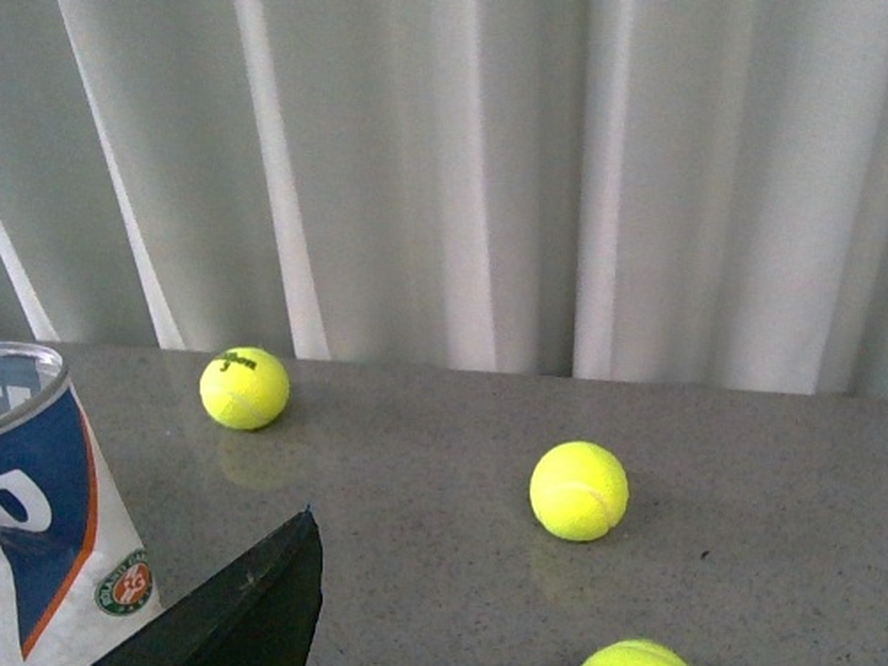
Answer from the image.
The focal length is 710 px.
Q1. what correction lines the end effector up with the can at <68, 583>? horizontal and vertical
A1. left by 0.197 m, down by 0.138 m

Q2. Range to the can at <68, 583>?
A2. 0.276 m

